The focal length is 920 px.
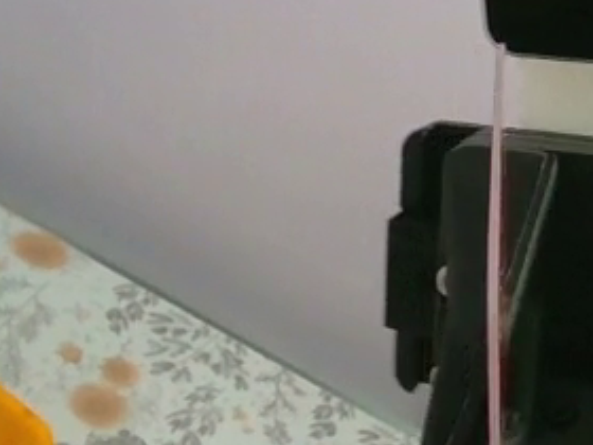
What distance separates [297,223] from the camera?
856 millimetres

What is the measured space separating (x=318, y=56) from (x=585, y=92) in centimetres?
62.2

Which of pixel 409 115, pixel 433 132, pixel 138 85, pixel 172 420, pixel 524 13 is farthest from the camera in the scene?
pixel 138 85

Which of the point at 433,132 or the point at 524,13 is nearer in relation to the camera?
the point at 524,13

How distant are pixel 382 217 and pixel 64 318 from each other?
27.5 cm

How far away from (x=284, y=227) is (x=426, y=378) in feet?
2.121

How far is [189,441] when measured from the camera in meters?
0.714

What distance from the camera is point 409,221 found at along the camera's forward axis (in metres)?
0.210

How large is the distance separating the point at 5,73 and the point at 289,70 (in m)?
0.262

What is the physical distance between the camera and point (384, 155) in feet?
2.647

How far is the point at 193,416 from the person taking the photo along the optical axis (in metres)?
0.737

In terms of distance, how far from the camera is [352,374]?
90.0cm

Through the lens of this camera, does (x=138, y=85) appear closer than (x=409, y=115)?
No

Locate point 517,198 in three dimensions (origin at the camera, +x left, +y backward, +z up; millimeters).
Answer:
(-40, -160, 4)

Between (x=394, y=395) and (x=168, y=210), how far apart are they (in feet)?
0.909

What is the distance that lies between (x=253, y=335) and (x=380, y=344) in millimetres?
124

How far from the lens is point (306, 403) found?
2.629 feet

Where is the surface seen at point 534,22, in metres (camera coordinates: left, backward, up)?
(-0.046, -0.172, 0.039)

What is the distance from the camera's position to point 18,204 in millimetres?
931

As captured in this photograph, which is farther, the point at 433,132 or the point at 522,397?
the point at 433,132

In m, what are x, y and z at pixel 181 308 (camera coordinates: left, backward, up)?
(0.104, -0.905, -0.081)

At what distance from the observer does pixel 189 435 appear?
0.719 m

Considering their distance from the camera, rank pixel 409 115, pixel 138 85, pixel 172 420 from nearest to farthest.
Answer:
pixel 172 420, pixel 409 115, pixel 138 85
